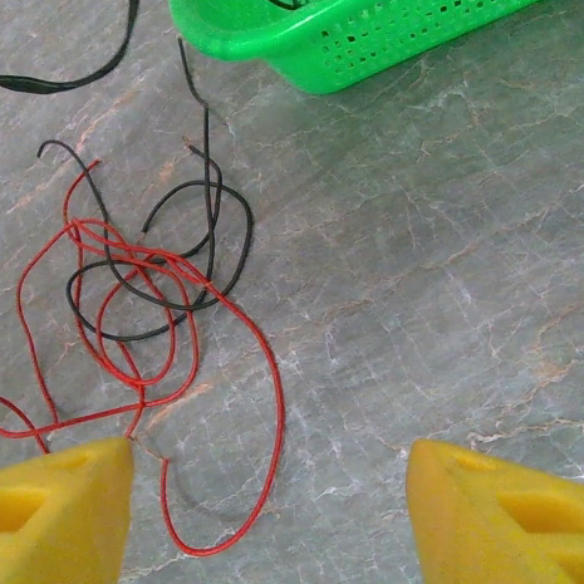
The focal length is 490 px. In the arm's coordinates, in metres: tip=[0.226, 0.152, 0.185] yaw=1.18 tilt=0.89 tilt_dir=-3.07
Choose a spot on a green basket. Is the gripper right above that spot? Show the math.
Green basket: pixel (349, 30)
Going straight down, the gripper lands at: (443, 448)
Gap right in the image ~ -0.012 m
Gap up in the image ~ 0.204 m
Image right, in the arm's axes = (cos(yaw), sin(yaw)) = (cos(1.18), sin(1.18)) = (0.381, 0.925)
Image up, in the arm's axes = (-sin(yaw), cos(yaw)) = (-0.925, 0.381)
Move = gap right * image right + gap up * image up = -0.012 * (0.381, 0.925) + 0.204 * (-0.925, 0.381) = (-0.193, 0.067) m
Target = tip + move = (0.226, 0.152) + (-0.193, 0.067) = (0.033, 0.219) m
Length of the move = sqrt((-0.193)**2 + 0.067**2) = 0.204 m
Lined up (within 0.02 m)? 0.204 >= 0.02, so no
